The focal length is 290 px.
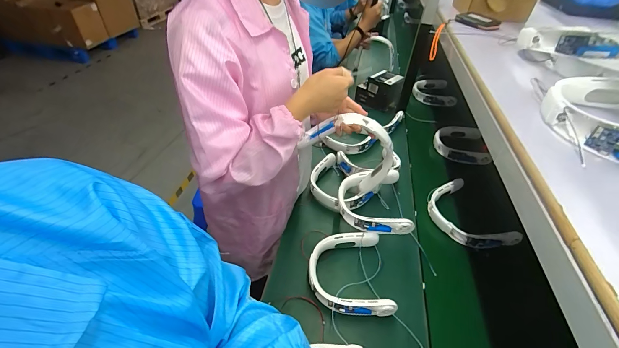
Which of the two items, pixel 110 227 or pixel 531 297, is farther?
pixel 531 297

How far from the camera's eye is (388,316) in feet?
2.29

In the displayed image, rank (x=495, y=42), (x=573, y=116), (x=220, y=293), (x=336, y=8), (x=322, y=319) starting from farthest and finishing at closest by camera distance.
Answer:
(x=336, y=8) → (x=495, y=42) → (x=322, y=319) → (x=573, y=116) → (x=220, y=293)

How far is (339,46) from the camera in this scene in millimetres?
1598

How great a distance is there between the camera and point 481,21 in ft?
2.79

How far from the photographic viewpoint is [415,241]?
0.84m

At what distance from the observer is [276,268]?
2.890ft

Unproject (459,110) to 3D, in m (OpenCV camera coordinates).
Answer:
(0.752, -0.318, 1.439)

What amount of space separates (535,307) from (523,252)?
15.3cm

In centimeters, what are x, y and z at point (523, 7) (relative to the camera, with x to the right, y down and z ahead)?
(64.6, -50.4, 87.0)

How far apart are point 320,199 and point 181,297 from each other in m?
0.72

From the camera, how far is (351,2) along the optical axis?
207.9cm

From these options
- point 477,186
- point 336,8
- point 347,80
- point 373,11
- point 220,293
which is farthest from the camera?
point 336,8

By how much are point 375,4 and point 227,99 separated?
46.42 inches

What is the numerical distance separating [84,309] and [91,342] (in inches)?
1.24

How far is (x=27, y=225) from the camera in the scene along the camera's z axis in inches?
6.71

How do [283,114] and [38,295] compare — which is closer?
[38,295]

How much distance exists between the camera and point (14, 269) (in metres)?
0.15

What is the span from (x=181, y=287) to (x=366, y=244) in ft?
2.15

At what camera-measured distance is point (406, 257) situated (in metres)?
0.83

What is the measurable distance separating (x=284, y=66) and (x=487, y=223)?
809 mm

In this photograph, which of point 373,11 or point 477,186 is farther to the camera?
point 373,11

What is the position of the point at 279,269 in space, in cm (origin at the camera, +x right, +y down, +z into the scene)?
(-9.3, 29.3, 87.9)
